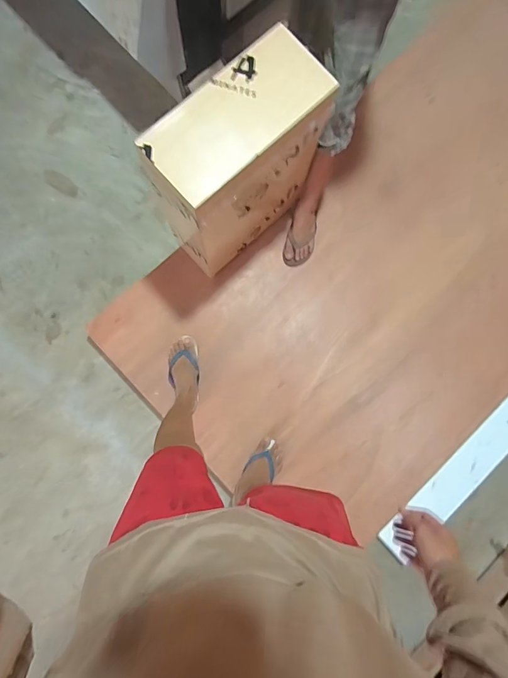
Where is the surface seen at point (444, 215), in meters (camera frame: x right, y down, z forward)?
(0.735, -0.477, 1.467)

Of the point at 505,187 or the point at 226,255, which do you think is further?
the point at 505,187

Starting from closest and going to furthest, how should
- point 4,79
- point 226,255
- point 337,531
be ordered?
point 337,531 < point 226,255 < point 4,79

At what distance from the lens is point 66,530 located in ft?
4.488

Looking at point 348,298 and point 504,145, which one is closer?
point 348,298

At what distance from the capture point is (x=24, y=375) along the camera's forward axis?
1398 mm

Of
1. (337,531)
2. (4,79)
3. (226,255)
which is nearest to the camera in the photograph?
(337,531)

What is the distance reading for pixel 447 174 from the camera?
1487 millimetres

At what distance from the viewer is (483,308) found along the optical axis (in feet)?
4.790

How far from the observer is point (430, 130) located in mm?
1535

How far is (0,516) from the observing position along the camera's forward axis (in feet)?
4.574

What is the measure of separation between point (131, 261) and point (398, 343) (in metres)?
1.068

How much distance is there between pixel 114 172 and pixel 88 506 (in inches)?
51.06

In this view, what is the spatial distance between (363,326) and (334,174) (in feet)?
1.854

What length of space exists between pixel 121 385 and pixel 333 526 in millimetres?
1061

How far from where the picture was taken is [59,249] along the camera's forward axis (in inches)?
57.93

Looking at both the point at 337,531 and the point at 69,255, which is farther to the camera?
the point at 69,255

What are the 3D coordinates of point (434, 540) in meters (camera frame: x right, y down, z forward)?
(0.266, 0.297, 0.559)

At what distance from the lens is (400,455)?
1368mm

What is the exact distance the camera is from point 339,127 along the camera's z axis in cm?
102.2

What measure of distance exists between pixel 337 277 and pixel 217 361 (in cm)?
53.4

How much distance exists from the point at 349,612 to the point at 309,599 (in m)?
0.035

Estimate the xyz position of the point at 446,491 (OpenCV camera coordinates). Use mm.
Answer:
(694, 551, 1372)
